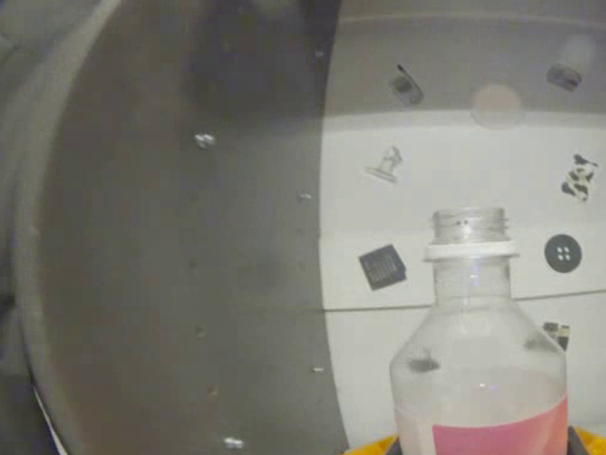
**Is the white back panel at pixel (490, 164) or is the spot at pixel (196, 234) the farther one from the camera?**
It's the white back panel at pixel (490, 164).

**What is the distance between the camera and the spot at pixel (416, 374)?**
9.9 centimeters, roughly.

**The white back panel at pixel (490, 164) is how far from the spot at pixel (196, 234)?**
Around 30.6 centimeters.

